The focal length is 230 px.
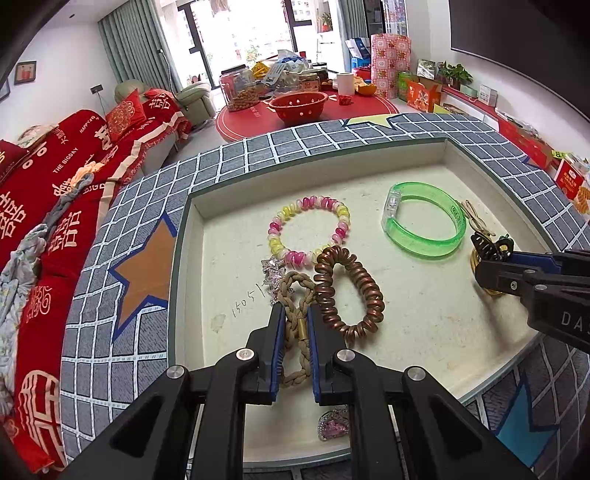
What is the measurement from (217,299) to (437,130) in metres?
0.38

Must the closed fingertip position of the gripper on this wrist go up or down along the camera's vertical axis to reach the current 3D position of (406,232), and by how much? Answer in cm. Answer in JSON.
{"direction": "up", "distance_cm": 4.9}

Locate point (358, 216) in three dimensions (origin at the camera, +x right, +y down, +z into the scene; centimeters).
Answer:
(5.0, -3.0, 18.2)

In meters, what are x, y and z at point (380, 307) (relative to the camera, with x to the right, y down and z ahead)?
(0.047, 0.031, 0.120)

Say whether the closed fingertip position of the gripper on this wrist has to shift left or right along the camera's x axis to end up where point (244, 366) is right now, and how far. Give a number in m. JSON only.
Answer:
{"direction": "left", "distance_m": 0.018}

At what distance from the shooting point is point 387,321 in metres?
0.13

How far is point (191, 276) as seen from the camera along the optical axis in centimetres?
16.0

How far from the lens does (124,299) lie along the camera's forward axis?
0.17 meters

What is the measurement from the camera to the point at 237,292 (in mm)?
159

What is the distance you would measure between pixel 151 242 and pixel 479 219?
338 mm

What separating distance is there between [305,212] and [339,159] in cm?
6.2

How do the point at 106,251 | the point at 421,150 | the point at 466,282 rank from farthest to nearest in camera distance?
1. the point at 106,251
2. the point at 421,150
3. the point at 466,282

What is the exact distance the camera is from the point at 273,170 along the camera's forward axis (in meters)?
0.20

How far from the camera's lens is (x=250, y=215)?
0.674 feet

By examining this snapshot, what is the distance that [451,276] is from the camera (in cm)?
13.6

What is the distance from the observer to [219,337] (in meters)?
0.14

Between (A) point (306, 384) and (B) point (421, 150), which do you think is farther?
(B) point (421, 150)

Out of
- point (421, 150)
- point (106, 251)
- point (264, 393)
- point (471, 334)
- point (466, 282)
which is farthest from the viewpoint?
point (106, 251)

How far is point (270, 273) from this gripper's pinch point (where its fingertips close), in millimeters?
38

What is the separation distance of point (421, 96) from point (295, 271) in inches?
89.97

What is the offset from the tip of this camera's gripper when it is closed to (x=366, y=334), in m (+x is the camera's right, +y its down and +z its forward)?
(0.041, 0.014, -0.005)

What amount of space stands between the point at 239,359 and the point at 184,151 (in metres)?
2.18

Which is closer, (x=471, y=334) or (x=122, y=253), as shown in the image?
(x=471, y=334)

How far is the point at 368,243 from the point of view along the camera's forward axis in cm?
16.4

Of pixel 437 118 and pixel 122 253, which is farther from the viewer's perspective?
pixel 437 118

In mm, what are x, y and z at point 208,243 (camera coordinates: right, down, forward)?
(-81, -8, 194)

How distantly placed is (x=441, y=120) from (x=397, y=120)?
98 mm
